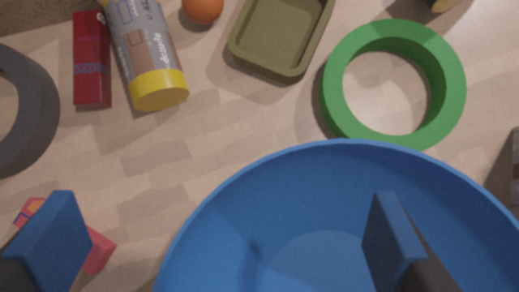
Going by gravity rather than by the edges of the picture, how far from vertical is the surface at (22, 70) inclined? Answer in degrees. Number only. 90
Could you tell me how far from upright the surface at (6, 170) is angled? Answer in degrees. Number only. 0
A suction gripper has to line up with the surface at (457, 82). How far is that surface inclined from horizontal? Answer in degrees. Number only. 0
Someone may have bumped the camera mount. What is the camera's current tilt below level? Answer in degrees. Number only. 82
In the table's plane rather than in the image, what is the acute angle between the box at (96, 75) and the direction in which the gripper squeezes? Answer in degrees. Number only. 85
